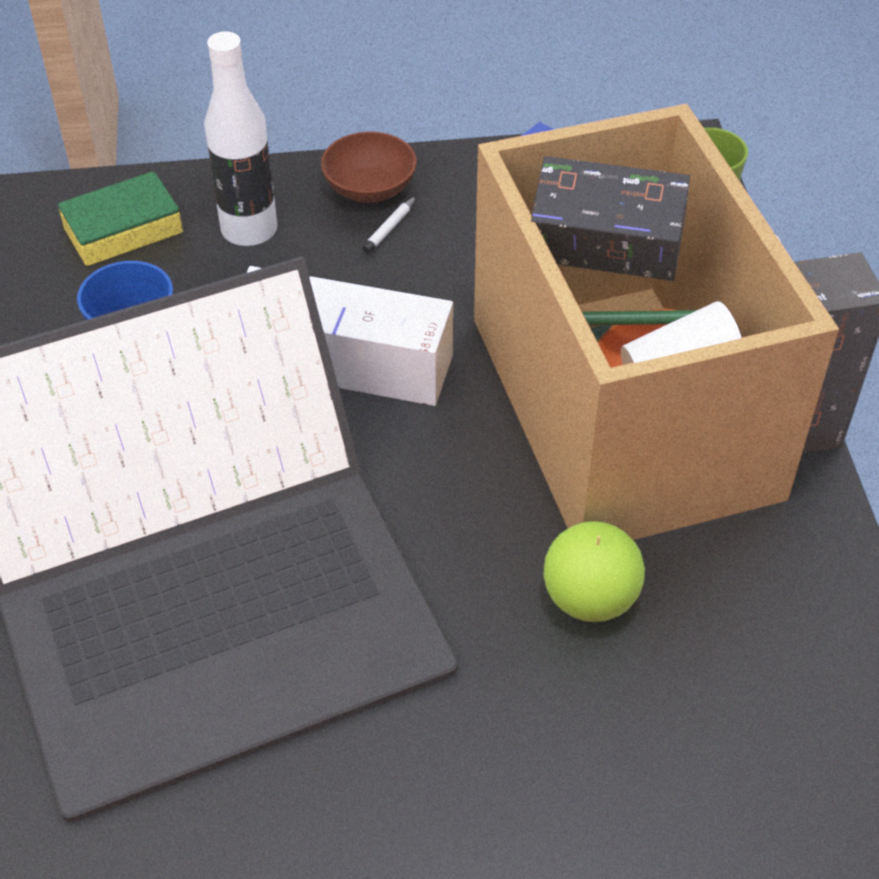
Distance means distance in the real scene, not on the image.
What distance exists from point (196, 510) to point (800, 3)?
7.602 ft

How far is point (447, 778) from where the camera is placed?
3.698ft

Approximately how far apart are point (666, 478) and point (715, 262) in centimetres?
21.8

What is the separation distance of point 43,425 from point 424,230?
0.504 metres

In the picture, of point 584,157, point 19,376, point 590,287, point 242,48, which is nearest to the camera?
point 19,376

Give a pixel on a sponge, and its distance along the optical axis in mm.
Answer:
[120, 218], 1498 mm

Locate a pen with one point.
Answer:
(388, 226)

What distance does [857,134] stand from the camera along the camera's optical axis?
2.819m

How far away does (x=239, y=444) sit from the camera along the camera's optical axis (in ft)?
4.141

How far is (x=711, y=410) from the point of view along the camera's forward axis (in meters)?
1.165

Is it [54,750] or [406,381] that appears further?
[406,381]

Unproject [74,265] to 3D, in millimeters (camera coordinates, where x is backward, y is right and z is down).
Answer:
(-1502, -379, -180)

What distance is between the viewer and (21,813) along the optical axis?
3.638ft

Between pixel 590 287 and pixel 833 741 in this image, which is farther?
pixel 590 287

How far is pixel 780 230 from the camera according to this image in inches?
103.90

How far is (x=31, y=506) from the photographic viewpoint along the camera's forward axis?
47.77 inches

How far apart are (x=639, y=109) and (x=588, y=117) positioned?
0.347ft

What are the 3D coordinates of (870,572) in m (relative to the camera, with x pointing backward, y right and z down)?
(-1.251, 0.373, 0.115)

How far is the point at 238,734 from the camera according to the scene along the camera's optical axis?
1.139 metres
